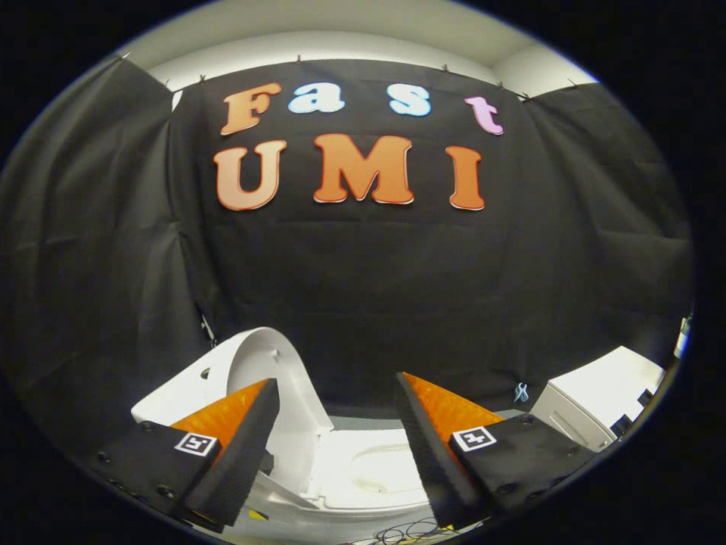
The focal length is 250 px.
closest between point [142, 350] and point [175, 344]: point [142, 350]
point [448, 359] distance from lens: 102.8cm
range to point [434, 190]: 91.0cm
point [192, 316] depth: 90.5cm
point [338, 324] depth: 100.1cm
